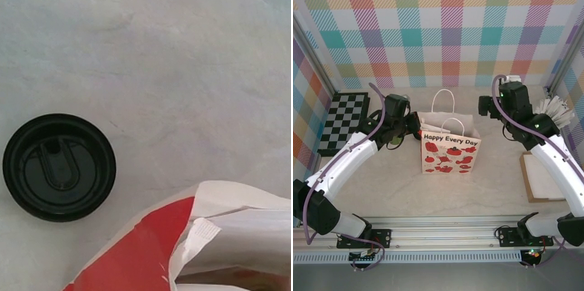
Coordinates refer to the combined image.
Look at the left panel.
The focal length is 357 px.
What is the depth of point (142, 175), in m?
0.36
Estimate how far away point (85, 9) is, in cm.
37.8
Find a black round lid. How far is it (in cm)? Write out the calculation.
Location: (60, 166)
Edges: (3, 167), (115, 167)
Span in pixels = 115 - 3 = 112 px
Actual span: about 8.9 cm
Distance from the camera = focal length * actual span / span in pixels = 357 * 8.9 / 112 = 28.4 cm
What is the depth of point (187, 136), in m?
0.40
